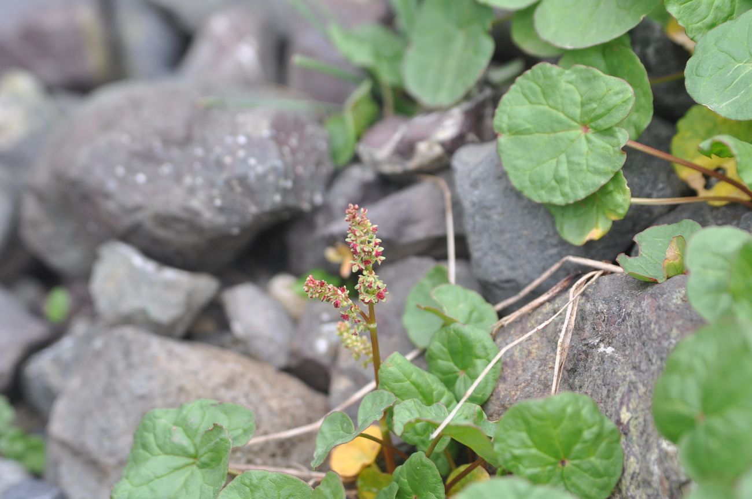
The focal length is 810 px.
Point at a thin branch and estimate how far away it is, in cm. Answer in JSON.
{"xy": [319, 421], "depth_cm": 22.2}
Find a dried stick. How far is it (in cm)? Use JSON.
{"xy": [498, 358], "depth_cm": 19.3}
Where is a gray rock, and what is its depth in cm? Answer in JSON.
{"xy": [170, 178], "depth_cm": 27.3}
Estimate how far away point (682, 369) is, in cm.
14.6
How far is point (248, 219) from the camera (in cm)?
26.7
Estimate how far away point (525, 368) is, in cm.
19.6
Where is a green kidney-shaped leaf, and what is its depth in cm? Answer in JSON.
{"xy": [563, 132], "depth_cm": 19.8}
